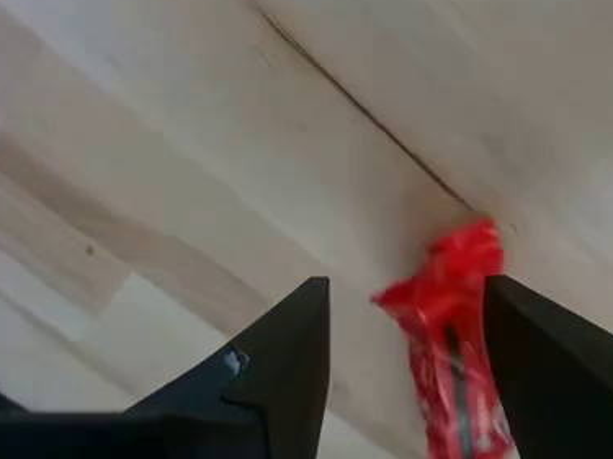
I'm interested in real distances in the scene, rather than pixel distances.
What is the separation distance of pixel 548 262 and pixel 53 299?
0.154 m

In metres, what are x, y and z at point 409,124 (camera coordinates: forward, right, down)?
(0.114, 0.023, -0.023)

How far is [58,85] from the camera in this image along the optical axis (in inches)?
5.30

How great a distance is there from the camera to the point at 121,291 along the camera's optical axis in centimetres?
17.2

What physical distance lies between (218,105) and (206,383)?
7.6 centimetres

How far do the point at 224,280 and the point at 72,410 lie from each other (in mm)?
110

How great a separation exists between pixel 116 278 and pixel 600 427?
0.142m

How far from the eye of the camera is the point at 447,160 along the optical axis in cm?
11.6

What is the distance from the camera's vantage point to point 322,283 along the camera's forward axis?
10.2cm

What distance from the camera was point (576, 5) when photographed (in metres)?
0.091

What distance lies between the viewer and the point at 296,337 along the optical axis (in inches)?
3.03

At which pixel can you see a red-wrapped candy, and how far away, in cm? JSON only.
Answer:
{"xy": [451, 352], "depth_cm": 11.7}

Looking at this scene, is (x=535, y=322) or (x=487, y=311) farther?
(x=487, y=311)

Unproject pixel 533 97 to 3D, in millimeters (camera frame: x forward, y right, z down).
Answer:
(102, 46, -27)

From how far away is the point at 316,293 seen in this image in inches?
3.80

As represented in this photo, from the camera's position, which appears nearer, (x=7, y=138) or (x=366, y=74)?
(x=366, y=74)

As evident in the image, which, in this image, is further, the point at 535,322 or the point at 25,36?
the point at 25,36

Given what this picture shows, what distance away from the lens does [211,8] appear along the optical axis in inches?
4.42
